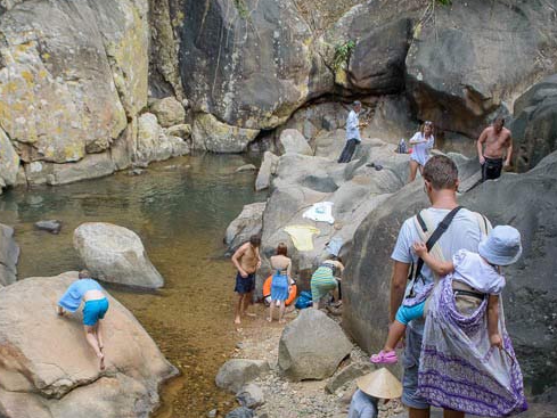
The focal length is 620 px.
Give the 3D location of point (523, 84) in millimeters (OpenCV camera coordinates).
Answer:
(6548, -3330, 17895)

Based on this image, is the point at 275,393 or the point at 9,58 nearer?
the point at 275,393

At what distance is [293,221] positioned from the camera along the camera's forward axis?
11.2 metres

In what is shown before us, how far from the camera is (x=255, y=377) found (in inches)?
294

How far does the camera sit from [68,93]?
648 inches

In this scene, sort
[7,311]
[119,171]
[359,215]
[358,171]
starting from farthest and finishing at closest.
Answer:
[119,171], [358,171], [359,215], [7,311]

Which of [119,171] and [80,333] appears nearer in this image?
[80,333]

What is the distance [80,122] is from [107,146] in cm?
126

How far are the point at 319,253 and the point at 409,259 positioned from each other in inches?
255

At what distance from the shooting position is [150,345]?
758 centimetres

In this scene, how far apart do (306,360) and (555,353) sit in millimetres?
3257

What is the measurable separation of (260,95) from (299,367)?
1428 centimetres

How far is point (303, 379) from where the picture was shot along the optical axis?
24.1 ft

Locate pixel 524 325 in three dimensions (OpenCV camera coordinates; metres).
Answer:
(1.81, 0.87, 4.81)

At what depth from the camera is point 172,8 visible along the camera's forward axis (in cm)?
2013

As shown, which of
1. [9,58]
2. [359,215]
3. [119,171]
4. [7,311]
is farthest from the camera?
[119,171]

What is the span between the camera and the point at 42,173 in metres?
16.2

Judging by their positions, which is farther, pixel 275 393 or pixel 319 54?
pixel 319 54

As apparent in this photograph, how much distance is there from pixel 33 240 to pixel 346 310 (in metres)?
7.30

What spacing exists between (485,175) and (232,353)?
4.06 metres

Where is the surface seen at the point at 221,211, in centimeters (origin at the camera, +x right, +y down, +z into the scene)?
(-141, 6, 1503)

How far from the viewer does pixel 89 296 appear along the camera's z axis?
21.9 feet

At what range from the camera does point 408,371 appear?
3.38 meters
